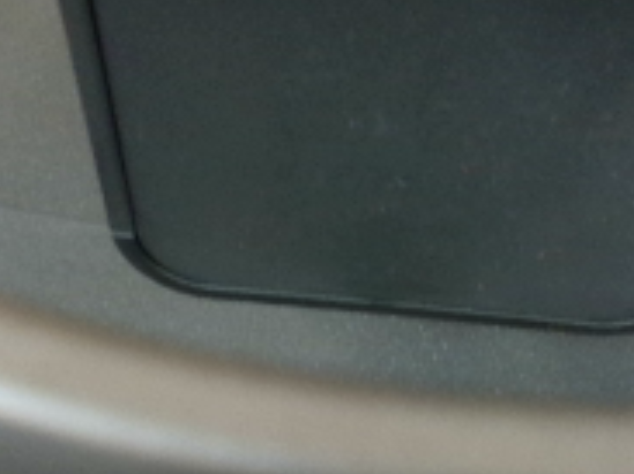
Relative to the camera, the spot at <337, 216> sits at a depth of 8.0 in.
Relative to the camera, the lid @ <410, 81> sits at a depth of 6.9 in.
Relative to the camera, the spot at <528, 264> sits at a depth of 8.2 in.
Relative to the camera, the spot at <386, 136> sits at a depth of 7.3 in.
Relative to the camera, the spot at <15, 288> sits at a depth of 14.0 in.
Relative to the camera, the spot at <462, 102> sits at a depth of 7.0 in.
